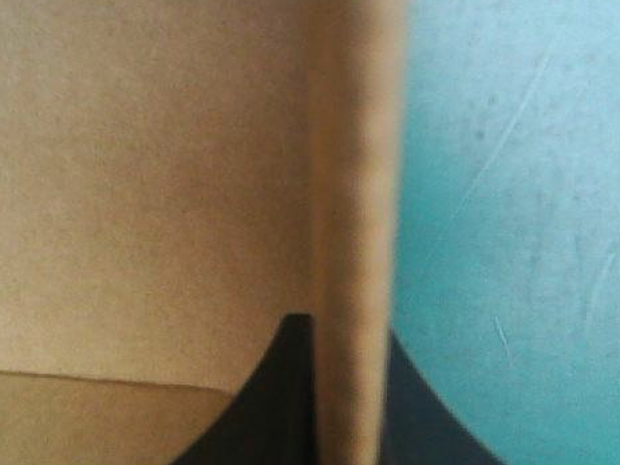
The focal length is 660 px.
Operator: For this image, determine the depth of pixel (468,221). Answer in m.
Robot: 0.178
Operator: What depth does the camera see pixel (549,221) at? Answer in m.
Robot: 0.176
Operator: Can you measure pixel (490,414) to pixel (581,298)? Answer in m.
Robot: 0.042
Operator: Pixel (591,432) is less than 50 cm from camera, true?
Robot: yes
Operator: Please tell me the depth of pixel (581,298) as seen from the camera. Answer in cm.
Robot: 18.1
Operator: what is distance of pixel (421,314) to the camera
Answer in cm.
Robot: 18.5
